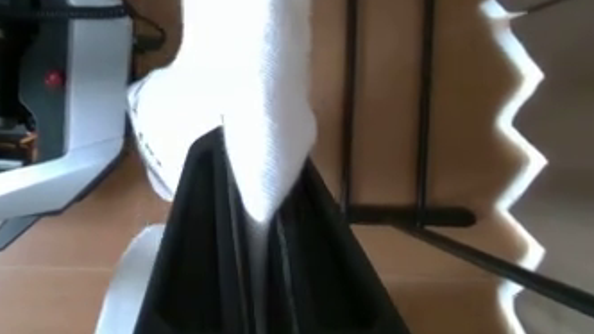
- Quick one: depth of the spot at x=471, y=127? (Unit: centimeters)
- 122.2 centimeters from the camera.
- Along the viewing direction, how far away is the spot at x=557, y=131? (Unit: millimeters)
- The camera is 1211 millimeters from the spot at x=557, y=131.
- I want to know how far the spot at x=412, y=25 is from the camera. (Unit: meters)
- 1.181 meters or so.
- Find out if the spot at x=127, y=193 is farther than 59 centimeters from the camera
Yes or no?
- yes
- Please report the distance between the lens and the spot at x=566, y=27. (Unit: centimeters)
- The camera is 115.3 centimeters from the spot at x=566, y=27.
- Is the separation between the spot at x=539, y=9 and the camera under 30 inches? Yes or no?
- no
